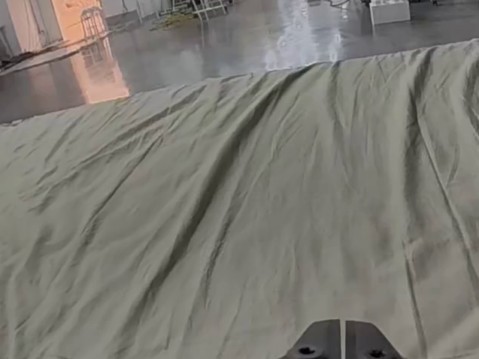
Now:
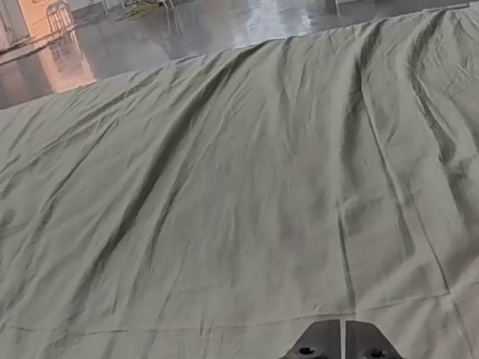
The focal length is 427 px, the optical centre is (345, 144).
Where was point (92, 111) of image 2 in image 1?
[133, 126]
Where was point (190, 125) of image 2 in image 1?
[240, 150]
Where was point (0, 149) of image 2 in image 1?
[35, 158]
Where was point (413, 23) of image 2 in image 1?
[464, 53]
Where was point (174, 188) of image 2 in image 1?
[228, 218]
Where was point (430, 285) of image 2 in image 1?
out of view
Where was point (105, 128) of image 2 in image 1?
[149, 145]
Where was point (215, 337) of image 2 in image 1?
out of view
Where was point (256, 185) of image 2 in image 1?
[316, 220]
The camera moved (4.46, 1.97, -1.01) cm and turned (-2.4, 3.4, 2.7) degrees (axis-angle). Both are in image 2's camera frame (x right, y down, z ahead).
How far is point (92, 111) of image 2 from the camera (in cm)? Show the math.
Match in image 1: (133, 126)
Lens distortion: too large to triangulate
Depth ~ 80.0 cm
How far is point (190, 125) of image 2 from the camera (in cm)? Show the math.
Match in image 1: (240, 150)
Lens distortion: too large to triangulate
Depth ~ 64.2 cm
